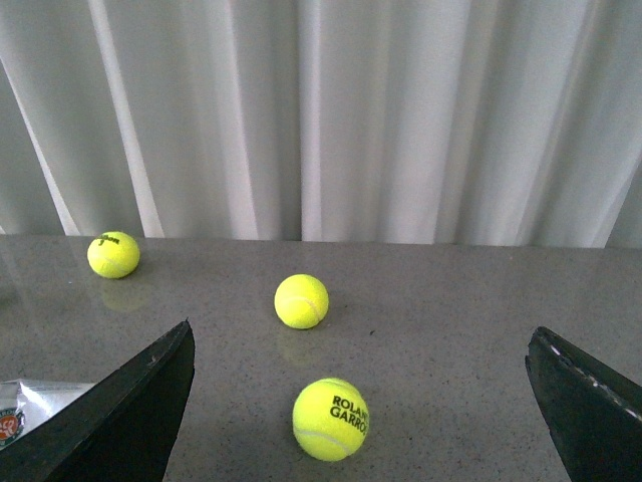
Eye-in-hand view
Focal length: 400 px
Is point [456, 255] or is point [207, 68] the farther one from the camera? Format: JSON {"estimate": "point [456, 255]"}
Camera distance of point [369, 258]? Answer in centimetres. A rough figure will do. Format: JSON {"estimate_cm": 66}
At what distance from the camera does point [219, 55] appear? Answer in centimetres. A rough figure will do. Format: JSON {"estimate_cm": 55}
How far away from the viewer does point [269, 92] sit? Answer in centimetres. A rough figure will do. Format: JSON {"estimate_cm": 58}
